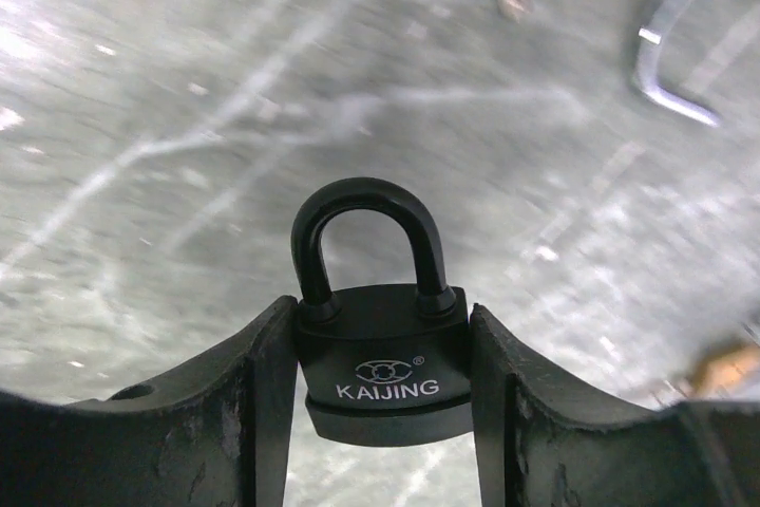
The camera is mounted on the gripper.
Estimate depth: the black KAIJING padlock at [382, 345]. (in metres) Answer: 0.128 metres
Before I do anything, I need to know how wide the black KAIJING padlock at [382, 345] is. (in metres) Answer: 0.049 metres
